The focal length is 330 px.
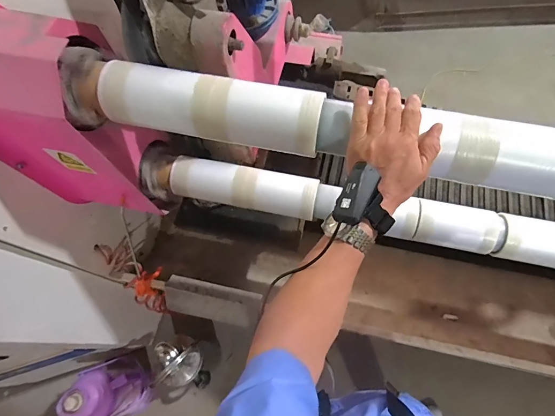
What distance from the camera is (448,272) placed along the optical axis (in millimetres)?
1032

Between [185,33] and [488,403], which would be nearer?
[185,33]

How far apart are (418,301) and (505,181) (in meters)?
0.671

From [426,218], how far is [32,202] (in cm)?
76.4

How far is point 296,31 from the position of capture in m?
0.824

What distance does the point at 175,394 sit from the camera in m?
1.267

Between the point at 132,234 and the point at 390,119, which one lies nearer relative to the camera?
the point at 390,119

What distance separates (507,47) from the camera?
1482mm

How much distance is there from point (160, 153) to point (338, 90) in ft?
2.496

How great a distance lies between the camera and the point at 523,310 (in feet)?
3.125

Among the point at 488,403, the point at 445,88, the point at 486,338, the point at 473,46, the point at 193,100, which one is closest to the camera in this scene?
the point at 193,100

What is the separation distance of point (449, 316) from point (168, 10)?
105.1 centimetres

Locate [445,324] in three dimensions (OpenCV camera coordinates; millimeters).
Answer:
(512, 351, 958)

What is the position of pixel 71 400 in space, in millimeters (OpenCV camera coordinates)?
(-570, 536, 954)

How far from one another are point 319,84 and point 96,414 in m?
1.174

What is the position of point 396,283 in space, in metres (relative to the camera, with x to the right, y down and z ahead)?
(0.389, 0.244, 1.038)

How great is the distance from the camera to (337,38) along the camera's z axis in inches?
43.97

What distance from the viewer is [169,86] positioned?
446mm

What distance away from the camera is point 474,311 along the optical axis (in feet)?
3.221

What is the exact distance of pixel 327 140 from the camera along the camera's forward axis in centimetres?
43.4

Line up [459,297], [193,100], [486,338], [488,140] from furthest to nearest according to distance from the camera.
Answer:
[459,297] → [486,338] → [193,100] → [488,140]

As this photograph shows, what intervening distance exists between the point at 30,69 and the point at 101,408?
97.5 centimetres
